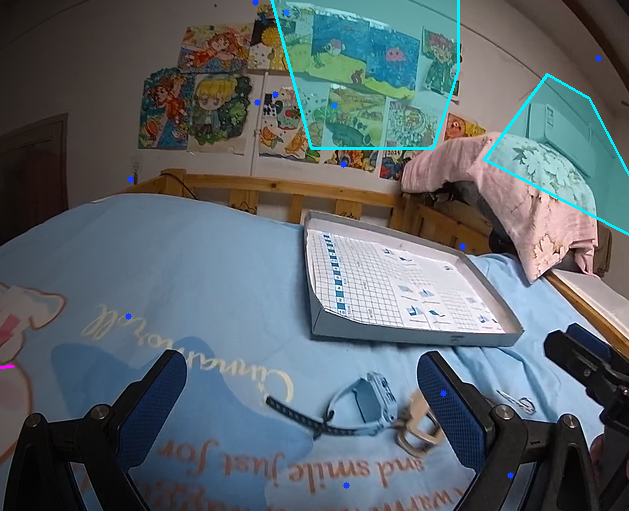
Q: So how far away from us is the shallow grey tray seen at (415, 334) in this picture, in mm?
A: I'd estimate 295 millimetres.
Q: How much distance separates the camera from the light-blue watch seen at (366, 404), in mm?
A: 218 millimetres.
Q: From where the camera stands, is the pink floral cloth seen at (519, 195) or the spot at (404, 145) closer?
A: The pink floral cloth seen at (519, 195) is closer.
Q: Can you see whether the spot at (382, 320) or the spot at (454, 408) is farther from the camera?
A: I think the spot at (382, 320).
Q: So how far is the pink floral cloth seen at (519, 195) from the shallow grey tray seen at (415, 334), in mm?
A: That's roughly 533 millimetres.
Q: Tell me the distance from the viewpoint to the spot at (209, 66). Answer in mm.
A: Somewhere near 910 millimetres.
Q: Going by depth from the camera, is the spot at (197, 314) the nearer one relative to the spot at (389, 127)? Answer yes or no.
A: Yes
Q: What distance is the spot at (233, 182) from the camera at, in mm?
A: About 1098 millimetres from the camera.
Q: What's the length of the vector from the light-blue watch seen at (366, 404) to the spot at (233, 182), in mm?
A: Looks like 1053 millimetres.
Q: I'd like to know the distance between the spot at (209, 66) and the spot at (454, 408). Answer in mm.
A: Just about 1289 millimetres.
